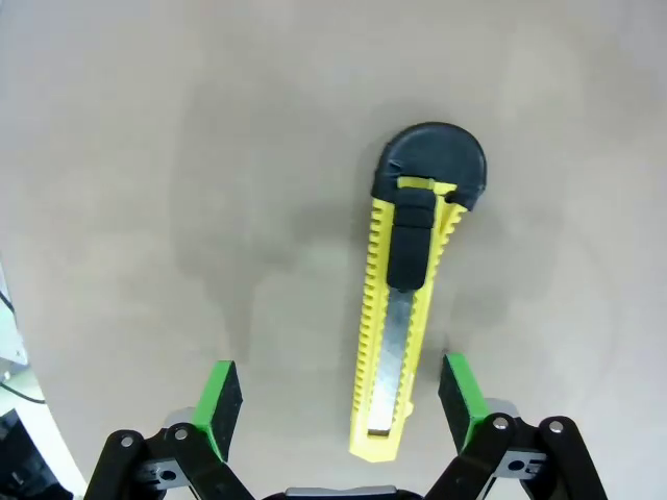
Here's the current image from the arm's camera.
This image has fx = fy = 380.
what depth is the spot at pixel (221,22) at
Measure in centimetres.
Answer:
11.9cm
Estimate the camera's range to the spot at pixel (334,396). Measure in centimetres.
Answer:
16.0cm
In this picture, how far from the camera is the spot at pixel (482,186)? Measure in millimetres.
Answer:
122mm
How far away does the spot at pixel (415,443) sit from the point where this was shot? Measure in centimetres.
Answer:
16.6cm
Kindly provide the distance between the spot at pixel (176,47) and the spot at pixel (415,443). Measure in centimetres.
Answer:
20.4cm
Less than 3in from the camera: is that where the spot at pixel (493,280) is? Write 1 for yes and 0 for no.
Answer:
0
